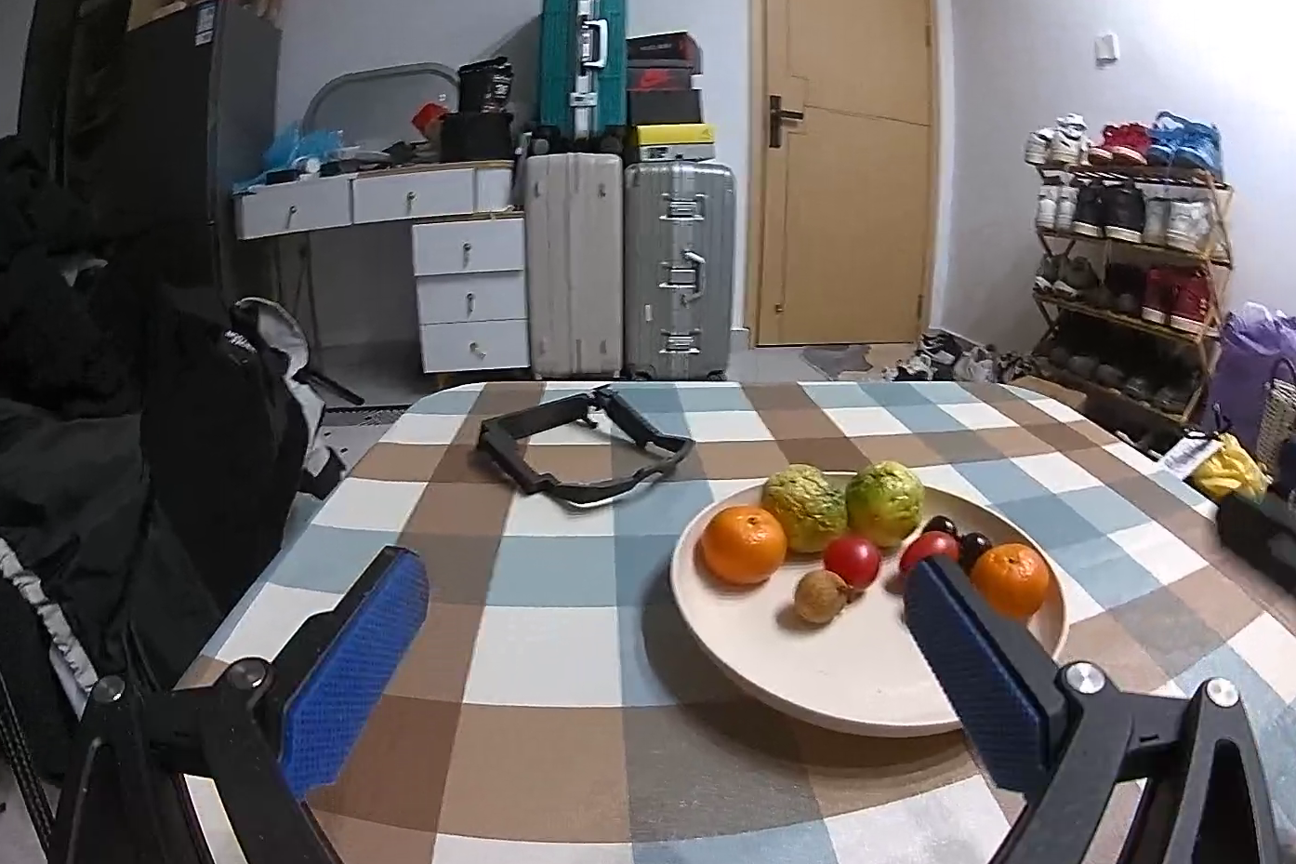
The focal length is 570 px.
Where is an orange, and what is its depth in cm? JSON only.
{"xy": [744, 543], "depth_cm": 26.3}
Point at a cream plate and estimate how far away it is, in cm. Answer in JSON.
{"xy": [857, 673], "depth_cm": 21.2}
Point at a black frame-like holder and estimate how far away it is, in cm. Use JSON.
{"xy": [501, 434], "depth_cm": 39.6}
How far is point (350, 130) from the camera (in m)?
1.79
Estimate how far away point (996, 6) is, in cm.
174.9
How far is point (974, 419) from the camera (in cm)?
49.7
